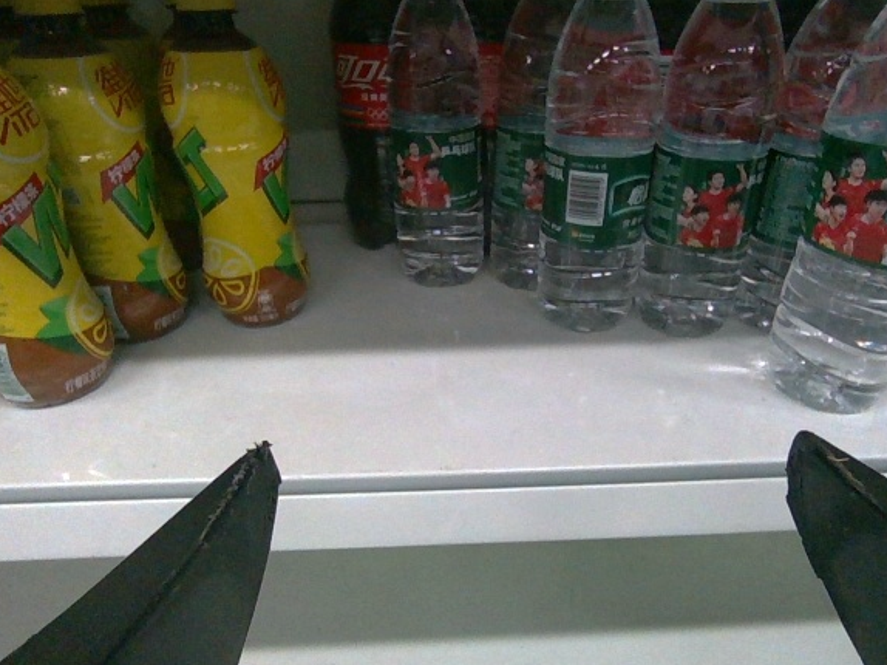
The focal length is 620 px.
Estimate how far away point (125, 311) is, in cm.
37.4
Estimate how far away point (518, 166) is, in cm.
41.2
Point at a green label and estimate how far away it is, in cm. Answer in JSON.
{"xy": [594, 194], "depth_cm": 35.3}
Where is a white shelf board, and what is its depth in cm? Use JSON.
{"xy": [430, 415], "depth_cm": 33.3}
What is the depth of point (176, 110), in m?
0.332
